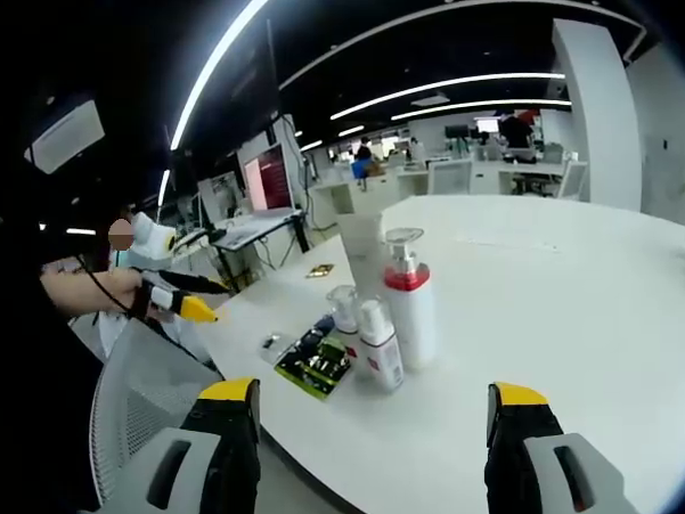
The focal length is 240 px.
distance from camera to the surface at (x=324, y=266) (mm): 645
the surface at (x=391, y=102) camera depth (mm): 4584
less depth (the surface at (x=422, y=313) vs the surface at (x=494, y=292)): surface at (x=422, y=313)
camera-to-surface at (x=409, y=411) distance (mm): 207
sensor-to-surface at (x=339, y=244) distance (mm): 779
